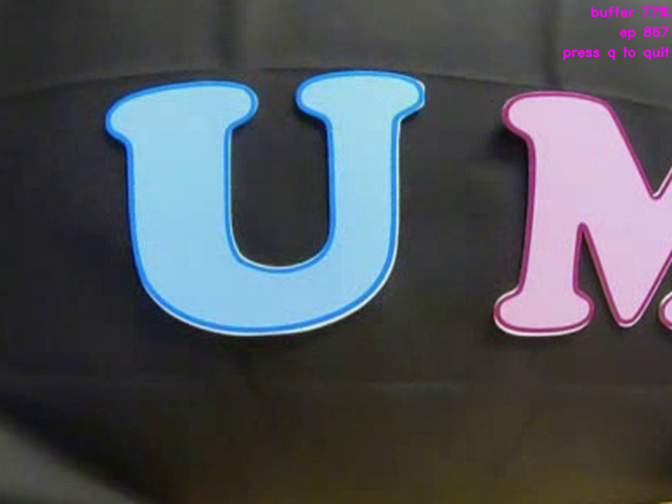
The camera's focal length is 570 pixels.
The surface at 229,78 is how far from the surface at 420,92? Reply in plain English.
As the crow flies, the surface at 420,92 to the surface at 229,78 is 18.2cm.

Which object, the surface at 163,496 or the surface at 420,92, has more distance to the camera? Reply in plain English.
Between the surface at 163,496 and the surface at 420,92, the more distant from the lens is the surface at 163,496.

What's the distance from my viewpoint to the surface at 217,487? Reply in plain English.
The distance from the camera to the surface at 217,487 comes out to 59.1cm.

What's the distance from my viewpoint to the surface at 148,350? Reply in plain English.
Looking through the camera, the surface at 148,350 is about 56.1cm away.

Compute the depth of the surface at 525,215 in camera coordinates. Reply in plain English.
Judging by eye, the surface at 525,215 is 53.1cm from the camera.

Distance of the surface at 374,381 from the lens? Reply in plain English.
The camera sees the surface at 374,381 at a depth of 56.2cm.

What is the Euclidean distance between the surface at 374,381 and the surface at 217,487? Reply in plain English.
The distance from the surface at 374,381 to the surface at 217,487 is 24.6cm.

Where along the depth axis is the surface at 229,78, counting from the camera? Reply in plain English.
The surface at 229,78 appears at a camera distance of 51.7cm.

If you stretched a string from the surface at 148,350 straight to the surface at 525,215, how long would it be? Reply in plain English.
The real-world distance between the surface at 148,350 and the surface at 525,215 is approximately 42.0cm.

